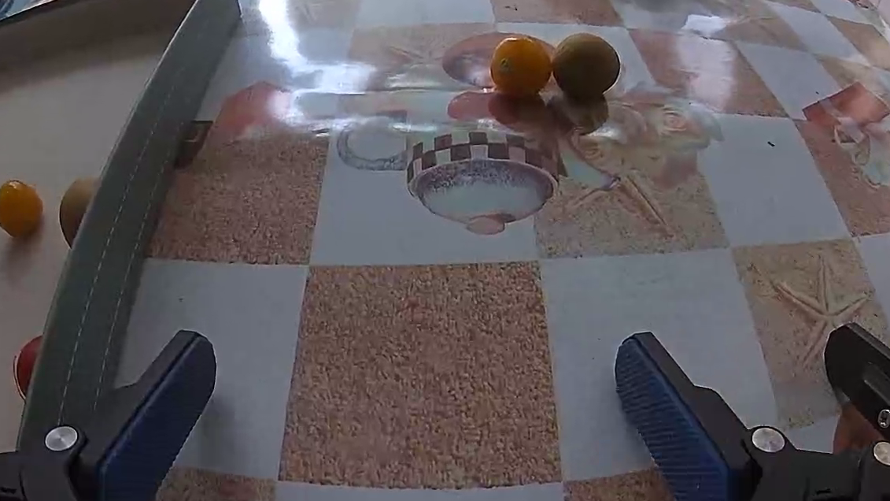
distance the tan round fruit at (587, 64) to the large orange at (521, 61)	2.5cm.
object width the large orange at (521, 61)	2.3cm.
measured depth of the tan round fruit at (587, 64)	16.8cm.
